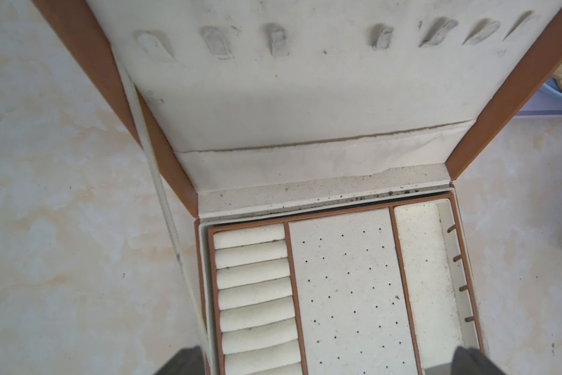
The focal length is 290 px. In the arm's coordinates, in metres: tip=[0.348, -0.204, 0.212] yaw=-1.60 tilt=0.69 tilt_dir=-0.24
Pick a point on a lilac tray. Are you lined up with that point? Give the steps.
Lilac tray: at (545, 104)
Spot straight below the gripper: (288, 298)
Offset right in the picture ≈ 0.311 m
Offset up in the picture ≈ 0.199 m
Picture right, in the arm's axes = (cos(yaw), sin(yaw)) = (cos(-1.60), sin(-1.60)) = (-0.029, -1.000)
Picture up, in the arm's axes = (-sin(yaw), cos(yaw)) = (1.000, -0.029)
Move = offset right · picture right + offset up · picture up = 0.311 · (-0.029, -1.000) + 0.199 · (1.000, -0.029) = (0.190, -0.317) m
New position = tip + move = (0.348, -0.204) + (0.190, -0.317) = (0.538, -0.521) m
Distance to move = √(0.190² + (-0.317)²) = 0.370 m
Lined up (within 0.02 m)? 0.370 ≥ 0.02, so no
